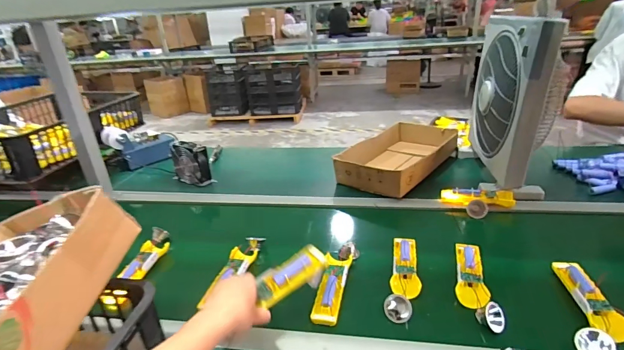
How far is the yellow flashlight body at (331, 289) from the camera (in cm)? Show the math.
Opposite edges: (338, 260), (322, 325)
Physical size ≈ 12.4 cm
Size in the image = sqrt((338 - 322)^2 + (325 - 260)^2) = 67 px
Focal length ≈ 360 px
Distance = focal length * physical size / size in the image = 360 * 12.4 / 67 = 66.6 cm
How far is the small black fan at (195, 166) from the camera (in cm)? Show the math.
Opposite edges: (192, 142), (192, 185)
Physical size ≈ 13.1 cm
Size in the image = 185 - 142 = 43 px
Distance = focal length * physical size / size in the image = 360 * 13.1 / 43 = 109.7 cm
